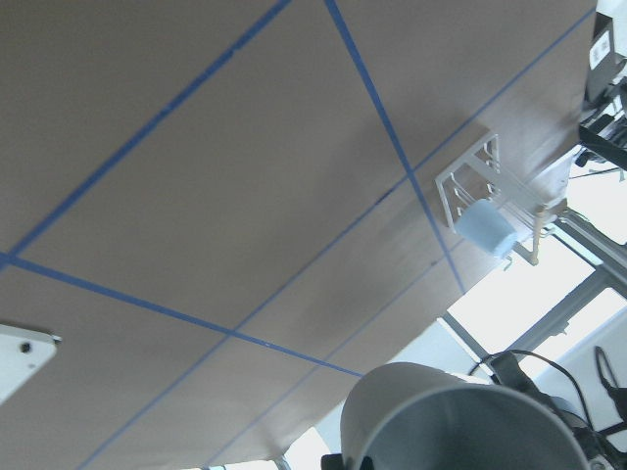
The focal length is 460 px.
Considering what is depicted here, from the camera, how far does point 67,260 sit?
47.1 centimetres

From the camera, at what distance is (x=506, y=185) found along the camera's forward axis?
0.753m

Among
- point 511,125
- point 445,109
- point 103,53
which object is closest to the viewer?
point 103,53

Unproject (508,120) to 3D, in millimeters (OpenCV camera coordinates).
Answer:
(350, -209, 817)

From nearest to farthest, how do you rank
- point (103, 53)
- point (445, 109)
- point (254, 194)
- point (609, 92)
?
point (103, 53) < point (254, 194) < point (445, 109) < point (609, 92)

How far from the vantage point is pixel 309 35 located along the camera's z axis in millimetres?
458

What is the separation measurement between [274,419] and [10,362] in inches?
30.37

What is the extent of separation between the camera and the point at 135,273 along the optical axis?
21.26 inches

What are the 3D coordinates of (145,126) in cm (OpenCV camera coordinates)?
(-15.6, -10.3, 42.2)

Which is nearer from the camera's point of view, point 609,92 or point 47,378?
point 47,378

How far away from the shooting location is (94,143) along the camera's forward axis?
404 mm

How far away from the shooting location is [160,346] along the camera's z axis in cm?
66.6

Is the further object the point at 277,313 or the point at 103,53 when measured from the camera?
the point at 277,313

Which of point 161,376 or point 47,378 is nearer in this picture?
point 47,378

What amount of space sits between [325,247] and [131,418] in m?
0.431

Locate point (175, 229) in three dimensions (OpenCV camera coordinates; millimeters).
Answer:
(-160, -9, 529)

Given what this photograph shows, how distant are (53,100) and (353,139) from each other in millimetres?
355

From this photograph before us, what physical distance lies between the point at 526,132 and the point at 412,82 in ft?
1.342

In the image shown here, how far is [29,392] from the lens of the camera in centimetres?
57.2

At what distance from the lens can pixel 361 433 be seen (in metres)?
0.179

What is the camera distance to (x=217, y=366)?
2.648 ft

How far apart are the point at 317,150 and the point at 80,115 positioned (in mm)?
282

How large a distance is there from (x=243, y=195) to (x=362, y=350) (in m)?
0.762
